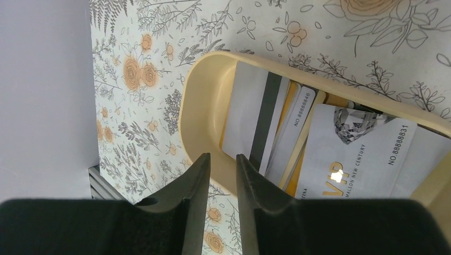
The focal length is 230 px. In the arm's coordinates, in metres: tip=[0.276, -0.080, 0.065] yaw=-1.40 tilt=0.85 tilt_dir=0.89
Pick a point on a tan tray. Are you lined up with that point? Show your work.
Tan tray: pixel (206, 98)
Going straight down, the gripper lands at: (258, 140)
Error right in the image ≈ -0.053 m
Error up in the image ≈ 0.029 m
Image right, in the arm's axes = (cos(yaw), sin(yaw)) = (cos(-1.40), sin(-1.40)) = (0.170, -0.985)
Image up, in the arm's axes = (-sin(yaw), cos(yaw)) = (0.985, 0.170)
Move = error right · image right + error up · image up = -0.053 · (0.170, -0.985) + 0.029 · (0.985, 0.170) = (0.020, 0.057) m
New position = tip + move = (0.276, -0.080) + (0.020, 0.057) = (0.296, -0.023) m
Length of the move = √(0.020² + 0.057²) = 0.060 m
Lined up (within 0.02 m)? 0.060 ≥ 0.02, so no
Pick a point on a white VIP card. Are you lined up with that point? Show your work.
White VIP card: pixel (359, 140)
Going straight down, the gripper lands at: (258, 140)
Error right in the image ≈ 0.072 m
Error up in the image ≈ 0.015 m
Image right, in the arm's axes = (cos(yaw), sin(yaw)) = (cos(-1.40), sin(-1.40)) = (0.170, -0.985)
Image up, in the arm's axes = (-sin(yaw), cos(yaw)) = (0.985, 0.170)
Move = error right · image right + error up · image up = 0.072 · (0.170, -0.985) + 0.015 · (0.985, 0.170) = (0.027, -0.068) m
New position = tip + move = (0.276, -0.080) + (0.027, -0.068) = (0.303, -0.148) m
Length of the move = √(0.027² + (-0.068)²) = 0.073 m
Lined up (within 0.02 m)? 0.073 ≥ 0.02, so no
